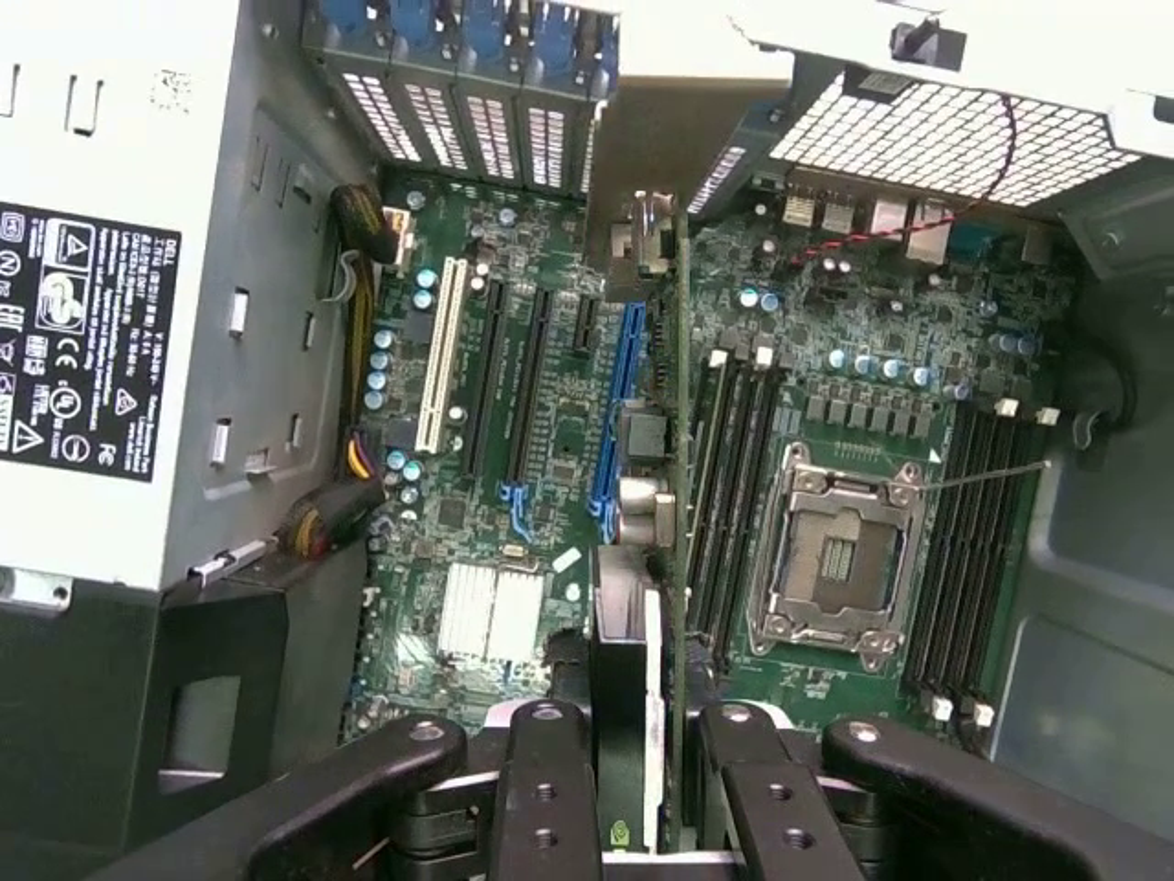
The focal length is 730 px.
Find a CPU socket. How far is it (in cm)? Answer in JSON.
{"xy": [841, 531], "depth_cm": 33.9}
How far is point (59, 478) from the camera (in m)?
0.18
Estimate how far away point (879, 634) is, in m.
0.34
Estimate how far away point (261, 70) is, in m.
0.20
